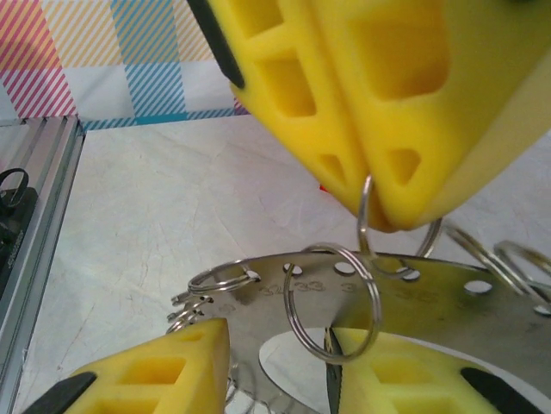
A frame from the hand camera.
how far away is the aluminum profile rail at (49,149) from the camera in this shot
Approx. 46.2 centimetres.
